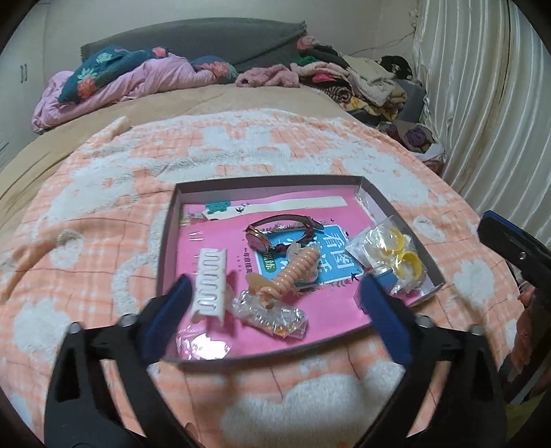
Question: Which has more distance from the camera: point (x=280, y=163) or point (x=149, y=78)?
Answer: point (x=149, y=78)

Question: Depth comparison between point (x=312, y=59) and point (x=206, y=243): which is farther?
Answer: point (x=312, y=59)

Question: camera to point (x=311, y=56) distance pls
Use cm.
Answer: 132.7 centimetres

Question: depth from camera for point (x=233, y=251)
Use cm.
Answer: 24.4 centimetres

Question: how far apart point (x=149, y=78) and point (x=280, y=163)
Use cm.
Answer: 117.8 centimetres

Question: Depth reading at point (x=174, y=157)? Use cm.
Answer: 38.8 centimetres

